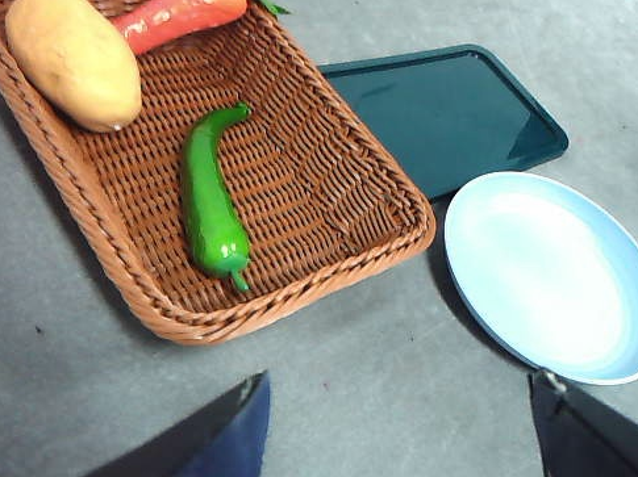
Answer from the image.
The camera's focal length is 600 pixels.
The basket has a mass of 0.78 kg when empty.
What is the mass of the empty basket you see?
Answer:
0.78 kg
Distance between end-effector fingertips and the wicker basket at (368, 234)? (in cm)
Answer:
29.3
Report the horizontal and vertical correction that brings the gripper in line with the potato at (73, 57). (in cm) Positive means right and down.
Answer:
-19.1, -6.4
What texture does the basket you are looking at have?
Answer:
A woven wicker texture
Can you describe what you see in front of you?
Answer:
A brown woven basket holding a green pepper, a yellowish potato-like item and a red-orange vegetable sits on a grey surface beside a dark tray and a pale blue plate.
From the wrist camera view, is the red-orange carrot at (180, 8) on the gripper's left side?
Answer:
yes
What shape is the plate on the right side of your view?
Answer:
The plate is round.
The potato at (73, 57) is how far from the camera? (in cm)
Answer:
34.5
